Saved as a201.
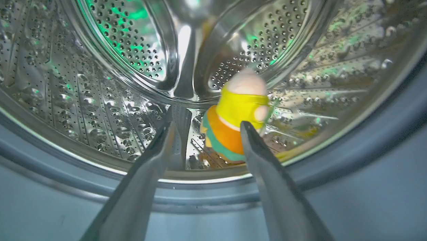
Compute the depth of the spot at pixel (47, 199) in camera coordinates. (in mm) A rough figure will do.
About 131 mm from the camera.

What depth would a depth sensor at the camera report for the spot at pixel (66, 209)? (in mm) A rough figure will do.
Somewhere near 136 mm.

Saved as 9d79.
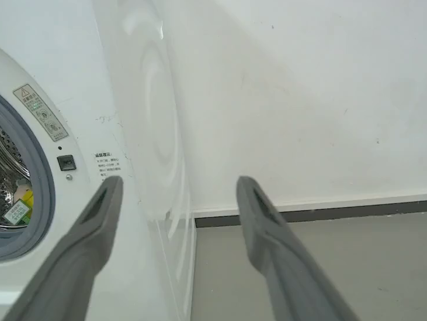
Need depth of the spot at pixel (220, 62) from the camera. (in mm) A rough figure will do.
Its depth is about 806 mm.

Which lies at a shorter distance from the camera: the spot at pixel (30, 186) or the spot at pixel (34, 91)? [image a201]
Going with the spot at pixel (30, 186).

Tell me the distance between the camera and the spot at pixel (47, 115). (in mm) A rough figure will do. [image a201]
It's 161 mm away.

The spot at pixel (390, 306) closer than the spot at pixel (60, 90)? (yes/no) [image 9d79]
No

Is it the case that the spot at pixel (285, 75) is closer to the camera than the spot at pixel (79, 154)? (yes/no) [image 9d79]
No

